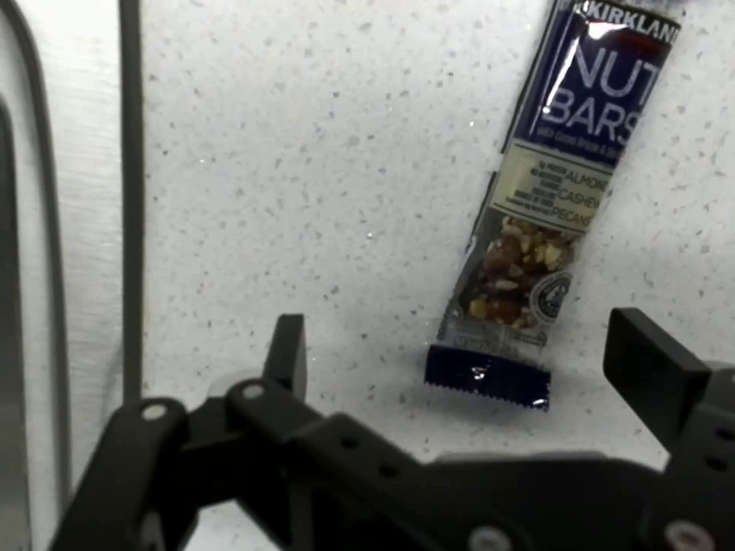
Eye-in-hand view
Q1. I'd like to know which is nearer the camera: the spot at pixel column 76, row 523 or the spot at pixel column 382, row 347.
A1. spot at pixel column 76, row 523

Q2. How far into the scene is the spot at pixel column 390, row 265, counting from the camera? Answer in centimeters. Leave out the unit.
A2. 20.6

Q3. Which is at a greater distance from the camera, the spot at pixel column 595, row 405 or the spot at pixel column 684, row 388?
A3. spot at pixel column 595, row 405

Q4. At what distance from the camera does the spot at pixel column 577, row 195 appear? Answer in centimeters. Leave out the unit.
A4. 18.7

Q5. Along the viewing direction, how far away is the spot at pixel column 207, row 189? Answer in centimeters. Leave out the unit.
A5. 20.0

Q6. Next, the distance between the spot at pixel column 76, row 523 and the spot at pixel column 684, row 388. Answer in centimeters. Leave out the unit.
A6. 12.4

